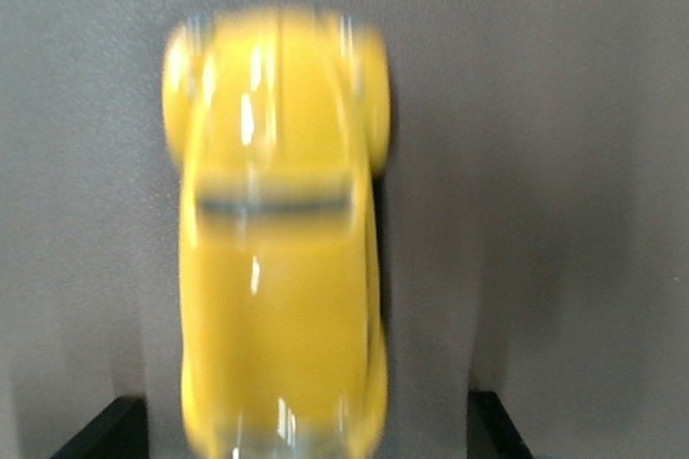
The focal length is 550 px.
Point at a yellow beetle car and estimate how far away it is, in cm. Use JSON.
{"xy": [277, 93], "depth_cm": 10.9}
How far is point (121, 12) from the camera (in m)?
0.13
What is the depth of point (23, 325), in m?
0.14
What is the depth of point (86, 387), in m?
0.14
